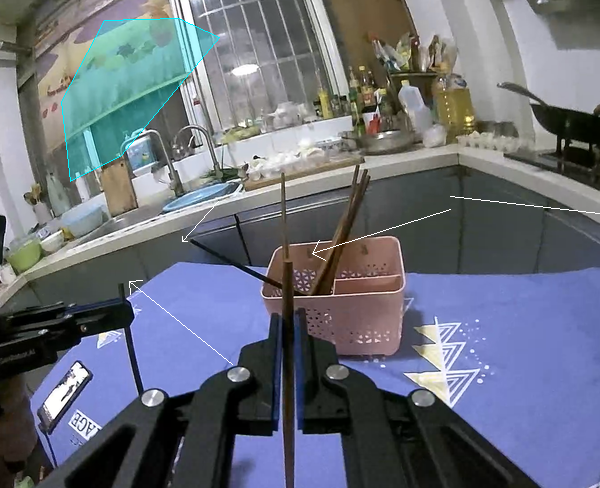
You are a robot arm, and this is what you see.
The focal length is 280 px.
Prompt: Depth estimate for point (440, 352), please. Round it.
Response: 29cm

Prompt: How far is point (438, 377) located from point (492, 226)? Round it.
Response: 64cm

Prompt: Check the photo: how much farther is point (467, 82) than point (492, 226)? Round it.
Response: 19cm

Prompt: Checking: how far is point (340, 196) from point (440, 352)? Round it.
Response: 58cm

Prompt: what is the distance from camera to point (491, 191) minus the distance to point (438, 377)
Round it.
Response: 39cm

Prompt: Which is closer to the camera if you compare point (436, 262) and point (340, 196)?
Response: point (340, 196)

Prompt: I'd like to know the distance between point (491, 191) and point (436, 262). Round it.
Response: 35cm

